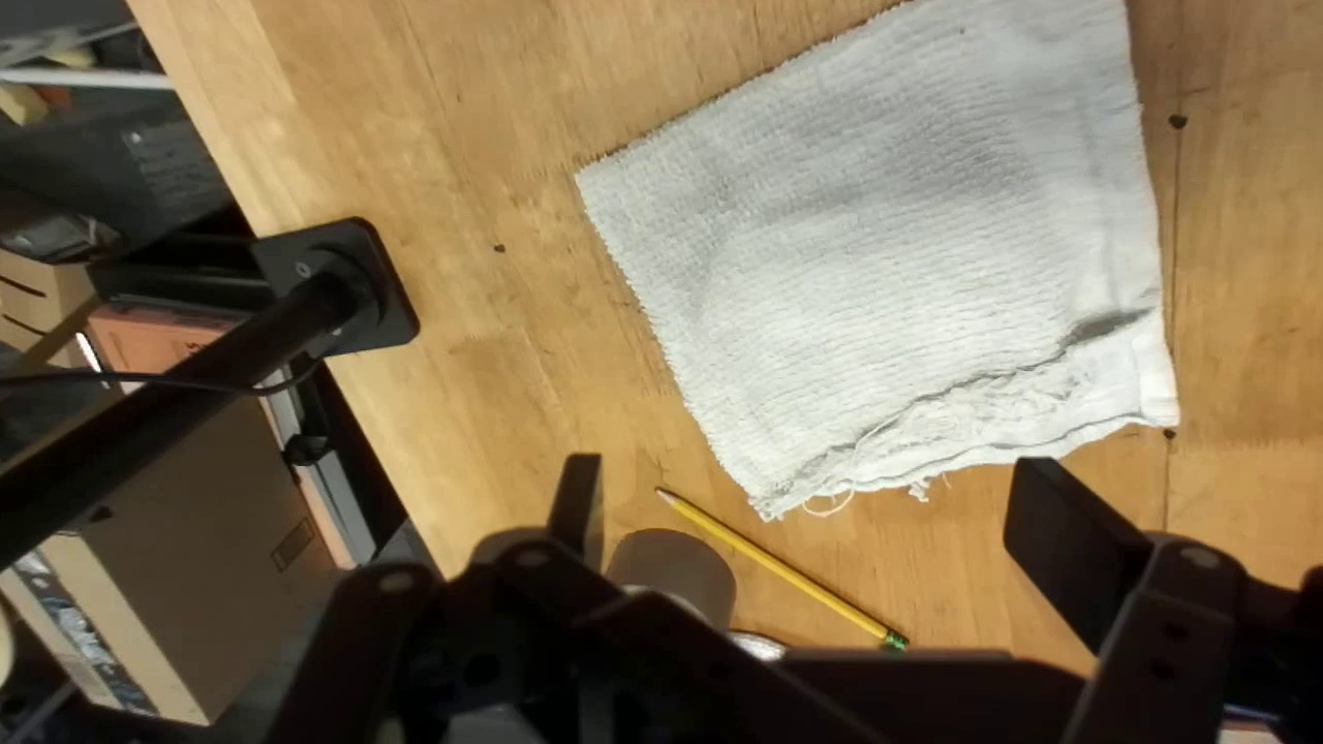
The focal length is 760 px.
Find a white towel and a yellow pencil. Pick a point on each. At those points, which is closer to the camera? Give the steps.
White towel: at (880, 225), depth ≈ 32.8 cm
Yellow pencil: at (690, 513), depth ≈ 44.8 cm
Comparison: 32.8 < 44.8
Closer to the camera: white towel
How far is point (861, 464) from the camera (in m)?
0.388
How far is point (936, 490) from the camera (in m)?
0.403
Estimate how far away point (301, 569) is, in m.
1.104
